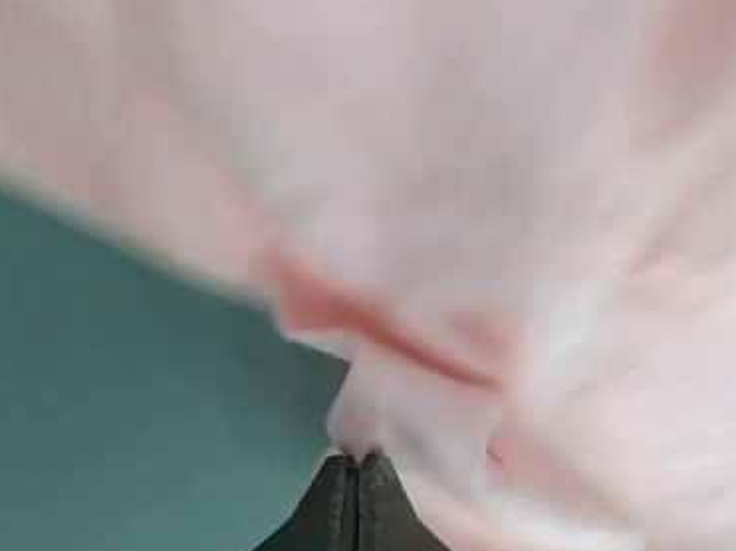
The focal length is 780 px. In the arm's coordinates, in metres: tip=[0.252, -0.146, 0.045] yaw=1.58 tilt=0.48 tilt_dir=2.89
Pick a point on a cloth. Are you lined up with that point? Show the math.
Cloth: at (610, 175)
Going straight down, the gripper lands at: (346, 427)
Gap right in the image ≈ 0.053 m
Gap up in the image ≈ 0.052 m
Image right, in the arm's axes = (cos(yaw), sin(yaw)) = (cos(1.58), sin(1.58)) = (-0.009, 1.000)
Image up, in the arm's axes = (-sin(yaw), cos(yaw)) = (-1.000, -0.009)
Move = gap right × image right + gap up × image up = 0.053 × (-0.009, 1.000) + 0.052 × (-1.000, -0.009) = (-0.052, 0.053) m
Goal = tip + move = (0.252, -0.146) + (-0.052, 0.053) = (0.200, -0.093) m
Length of the move = √((-0.052)² + 0.053²) = 0.074 m
Lined up (within 0.02 m)? 0.074 ≥ 0.02, so no
